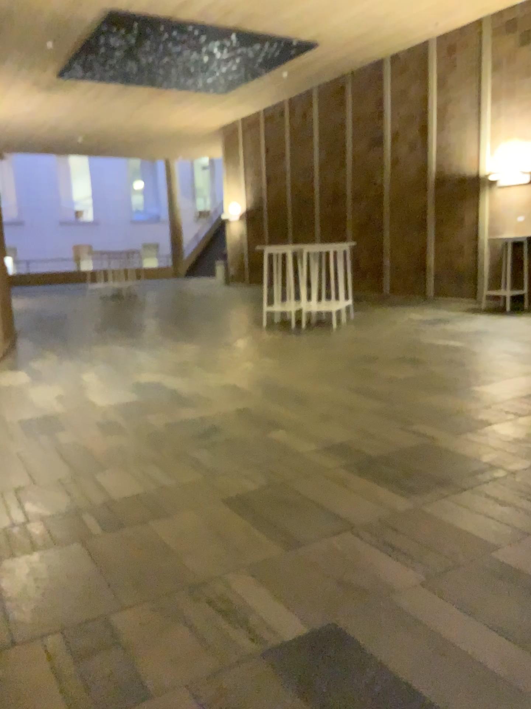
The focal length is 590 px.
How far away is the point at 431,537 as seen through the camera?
243 cm

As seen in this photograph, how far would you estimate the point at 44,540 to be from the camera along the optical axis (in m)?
2.52

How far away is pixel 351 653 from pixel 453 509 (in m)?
1.11

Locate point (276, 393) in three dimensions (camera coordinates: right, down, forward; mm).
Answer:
(98, 374, 4777)

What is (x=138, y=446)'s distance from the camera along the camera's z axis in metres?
3.70

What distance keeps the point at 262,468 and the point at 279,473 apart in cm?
13

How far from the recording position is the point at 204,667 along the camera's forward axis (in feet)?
5.67

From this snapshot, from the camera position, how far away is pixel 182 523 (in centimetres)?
263

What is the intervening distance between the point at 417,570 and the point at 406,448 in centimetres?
130

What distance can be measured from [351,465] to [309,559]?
101 cm

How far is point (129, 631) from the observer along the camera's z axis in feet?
6.24

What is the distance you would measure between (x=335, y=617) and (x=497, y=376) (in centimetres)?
342

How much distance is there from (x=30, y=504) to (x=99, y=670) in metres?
1.35

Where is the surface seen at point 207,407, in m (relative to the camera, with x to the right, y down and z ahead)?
(-0.43, 0.46, 4.50)

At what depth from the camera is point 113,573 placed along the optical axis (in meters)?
2.24

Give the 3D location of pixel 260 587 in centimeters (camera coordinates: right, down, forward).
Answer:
(-2, 85, 212)

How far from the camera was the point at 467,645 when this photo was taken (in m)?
1.76

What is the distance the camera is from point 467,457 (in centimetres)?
327
